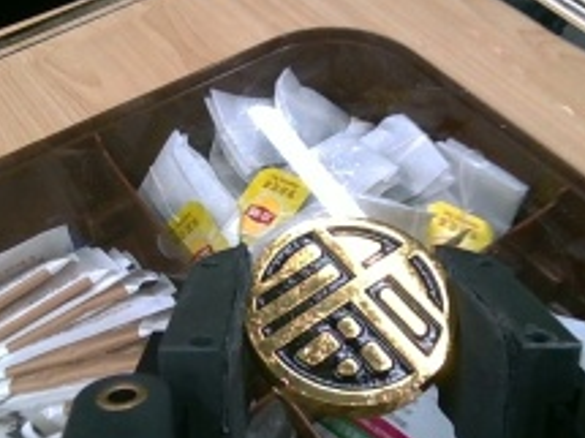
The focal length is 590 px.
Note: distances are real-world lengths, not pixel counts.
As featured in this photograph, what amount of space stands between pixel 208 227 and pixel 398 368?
0.14 meters

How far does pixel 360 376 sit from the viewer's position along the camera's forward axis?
83mm

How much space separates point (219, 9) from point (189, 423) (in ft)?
1.15

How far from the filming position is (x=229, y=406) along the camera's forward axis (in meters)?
0.07

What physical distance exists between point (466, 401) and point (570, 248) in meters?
0.16

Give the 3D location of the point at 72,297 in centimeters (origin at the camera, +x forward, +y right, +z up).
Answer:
(20.9, -7.9, -2.8)

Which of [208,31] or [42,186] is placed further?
[208,31]

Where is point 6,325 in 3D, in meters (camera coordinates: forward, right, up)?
(0.201, -0.098, -0.037)

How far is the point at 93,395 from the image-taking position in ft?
0.22

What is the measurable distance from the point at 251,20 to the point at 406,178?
0.653 ft

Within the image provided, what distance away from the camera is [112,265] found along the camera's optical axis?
0.22 metres

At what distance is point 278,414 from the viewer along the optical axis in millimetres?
165

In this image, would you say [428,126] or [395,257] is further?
[428,126]

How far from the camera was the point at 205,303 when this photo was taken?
82 millimetres

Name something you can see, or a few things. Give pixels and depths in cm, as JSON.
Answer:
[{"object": "round gold knob", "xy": [346, 314], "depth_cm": 8.9}]

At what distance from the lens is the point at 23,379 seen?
7.15 inches

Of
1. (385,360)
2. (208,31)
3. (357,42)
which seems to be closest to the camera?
(385,360)

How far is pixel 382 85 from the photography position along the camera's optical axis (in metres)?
0.26
